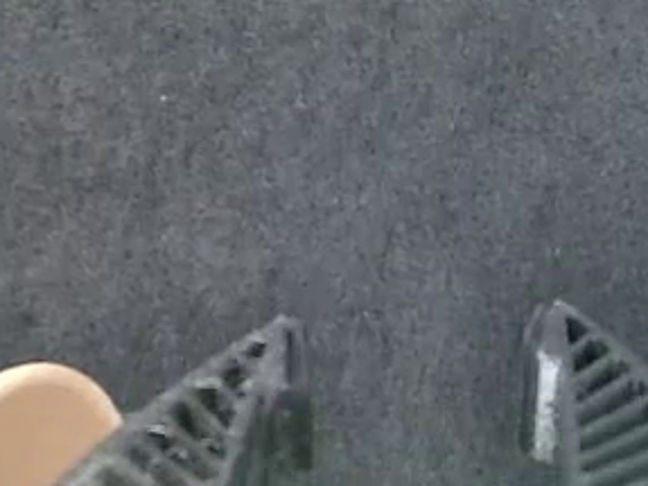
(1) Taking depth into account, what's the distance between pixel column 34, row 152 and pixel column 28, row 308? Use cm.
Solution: 3 centimetres
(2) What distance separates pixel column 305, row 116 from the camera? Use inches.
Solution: It's 7 inches away.
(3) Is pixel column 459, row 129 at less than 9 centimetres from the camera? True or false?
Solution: false
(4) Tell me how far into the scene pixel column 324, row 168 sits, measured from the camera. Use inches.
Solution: Pixel column 324, row 168 sits about 7 inches away.
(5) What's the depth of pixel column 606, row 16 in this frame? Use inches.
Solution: Depth: 7 inches.
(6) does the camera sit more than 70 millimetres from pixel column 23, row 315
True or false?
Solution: true
